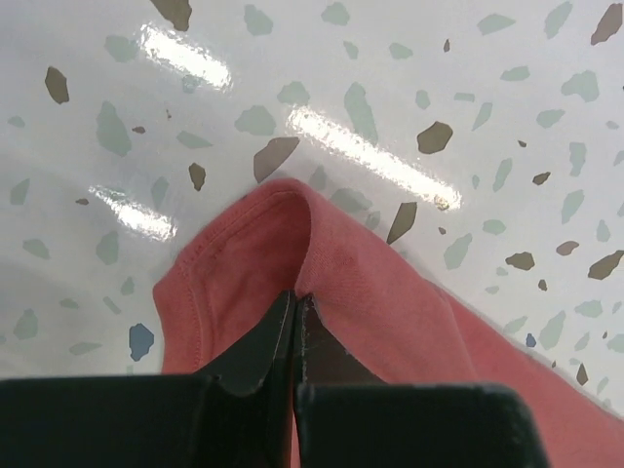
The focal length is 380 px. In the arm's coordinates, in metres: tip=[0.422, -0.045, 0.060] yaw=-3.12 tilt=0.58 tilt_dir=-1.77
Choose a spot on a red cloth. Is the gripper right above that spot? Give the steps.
Red cloth: pixel (283, 238)
Going straight down, the gripper lands at: (288, 262)
Gap right in the image ~ -0.002 m
Gap up in the image ~ 0.013 m
Image right, in the arm's axes = (cos(yaw), sin(yaw)) = (cos(-3.12), sin(-3.12)) = (-1.000, -0.022)
Image up, in the arm's axes = (-sin(yaw), cos(yaw)) = (0.022, -1.000)
Move = gap right * image right + gap up * image up = -0.002 * (-1.000, -0.022) + 0.013 * (0.022, -1.000) = (0.002, -0.013) m
Target = tip + move = (0.422, -0.045) + (0.002, -0.013) = (0.424, -0.058) m
Distance to move = sqrt(0.002**2 + (-0.013)**2) = 0.013 m
Lined up (within 0.02 m)? 0.013 < 0.02, so yes
